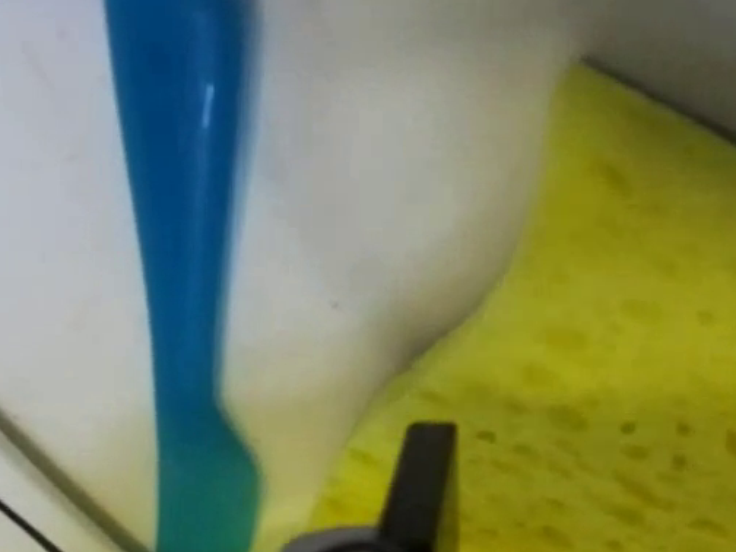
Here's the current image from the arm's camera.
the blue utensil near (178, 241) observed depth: 202 mm.
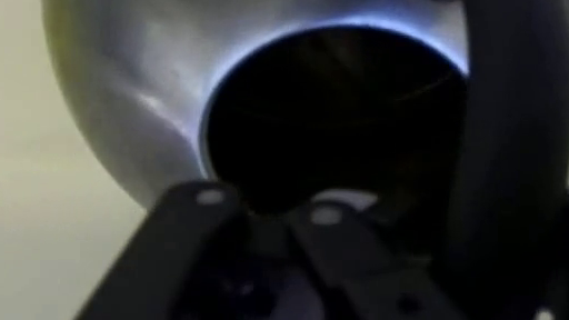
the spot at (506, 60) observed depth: 116 mm.
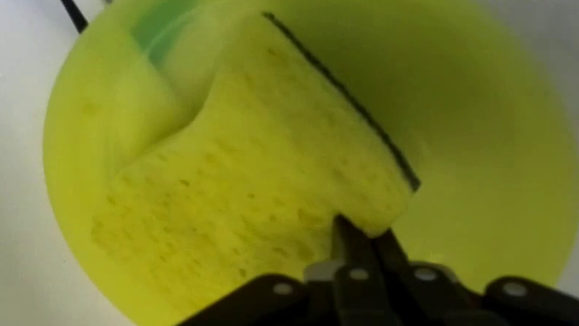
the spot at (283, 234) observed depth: 168 mm.
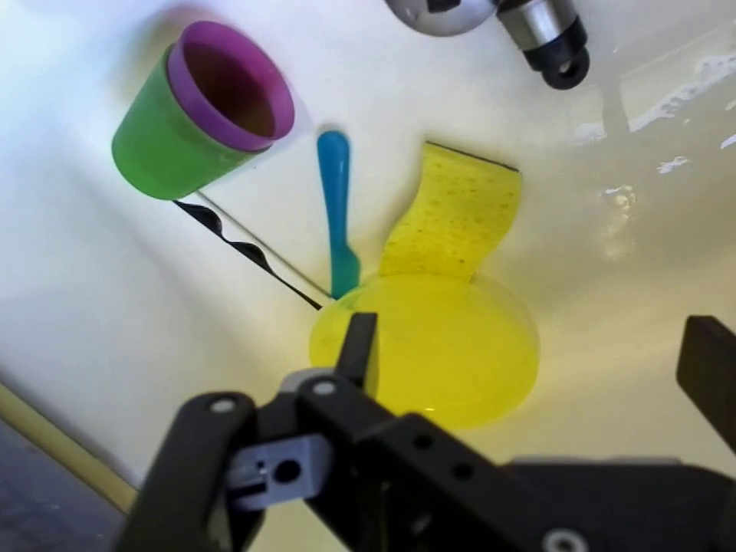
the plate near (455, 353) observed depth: 461 mm.
